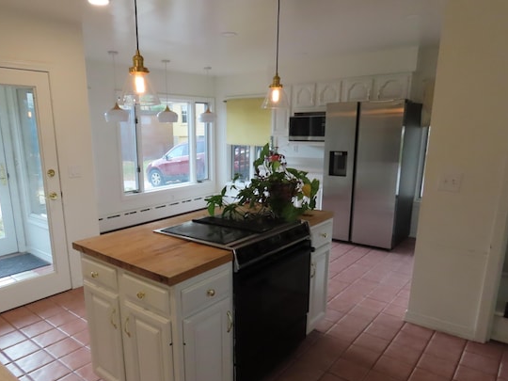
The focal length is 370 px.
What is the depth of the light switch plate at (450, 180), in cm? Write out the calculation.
Edge pixels: (439, 182), (462, 182)
Actual span ~ 16.1 cm
Apparent span = 462 - 439 = 23 px
Distance from the camera = focal length * actual span / apparent span = 370 * 16.1 / 23 = 259.0 cm
